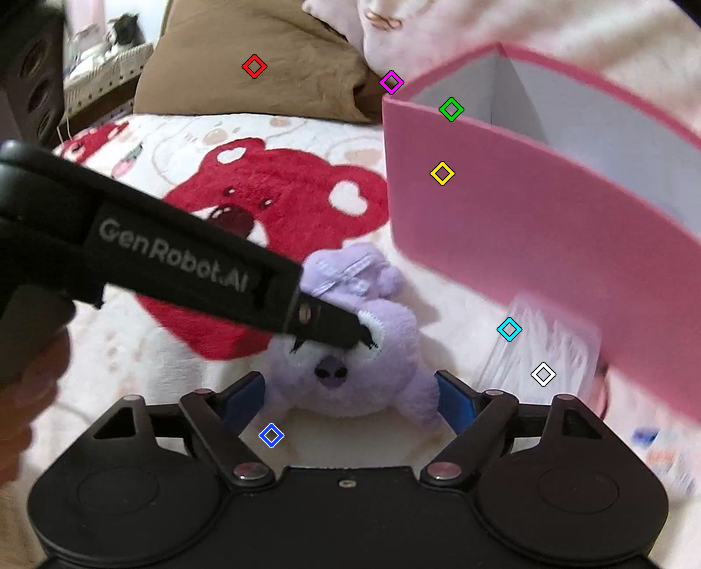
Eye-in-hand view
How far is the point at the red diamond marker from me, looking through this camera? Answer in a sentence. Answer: The depth of the point at the red diamond marker is 33.9 centimeters.
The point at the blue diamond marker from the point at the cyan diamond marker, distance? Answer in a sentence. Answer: In the real scene, the point at the blue diamond marker and the point at the cyan diamond marker are separated by 13.6 centimeters, point to point.
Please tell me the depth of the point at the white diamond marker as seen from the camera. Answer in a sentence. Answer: Measured from the camera, the point at the white diamond marker is 13.9 centimeters away.
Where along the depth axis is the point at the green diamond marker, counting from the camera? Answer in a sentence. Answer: The point at the green diamond marker is at a depth of 19.8 centimeters.
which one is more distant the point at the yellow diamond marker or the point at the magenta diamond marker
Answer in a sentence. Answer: In terms of distance to the camera, between the point at the yellow diamond marker and the point at the magenta diamond marker the larger belongs to the point at the magenta diamond marker.
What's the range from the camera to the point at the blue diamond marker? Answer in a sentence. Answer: The point at the blue diamond marker has a depth from the camera of 15.8 centimeters.
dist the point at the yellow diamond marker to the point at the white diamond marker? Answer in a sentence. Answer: A straight line from the point at the yellow diamond marker to the point at the white diamond marker would be 11.0 centimeters long.
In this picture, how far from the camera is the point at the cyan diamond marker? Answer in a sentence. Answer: Along the camera's viewing axis, the point at the cyan diamond marker is 15.4 centimeters out.
